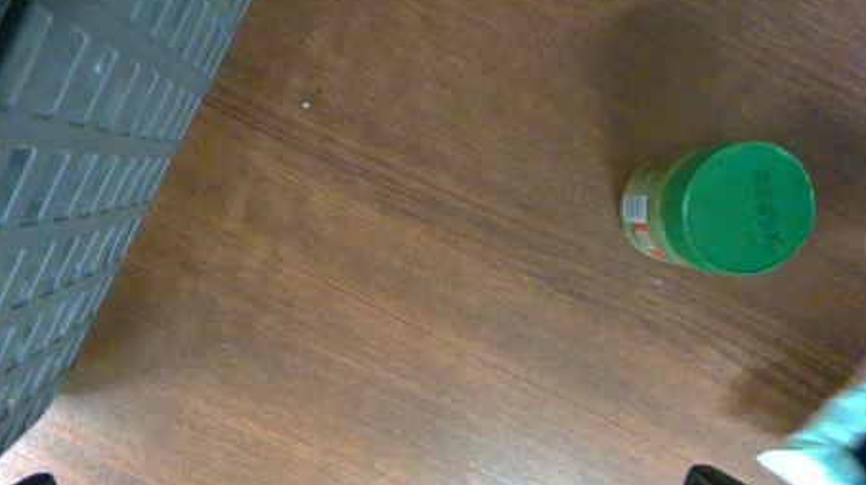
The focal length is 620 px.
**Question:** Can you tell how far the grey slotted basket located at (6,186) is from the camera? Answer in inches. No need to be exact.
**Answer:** Approximately 7 in.

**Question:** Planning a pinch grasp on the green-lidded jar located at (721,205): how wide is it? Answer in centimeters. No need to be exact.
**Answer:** Best guess: 6 cm.

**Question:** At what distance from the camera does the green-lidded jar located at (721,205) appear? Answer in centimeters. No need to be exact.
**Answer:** Roughly 30 cm from the viewpoint.

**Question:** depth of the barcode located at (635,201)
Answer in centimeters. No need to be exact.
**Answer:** Looks like 36 cm.

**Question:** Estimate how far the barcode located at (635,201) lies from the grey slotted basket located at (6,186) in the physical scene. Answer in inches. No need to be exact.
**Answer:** About 12 in, straight-line.

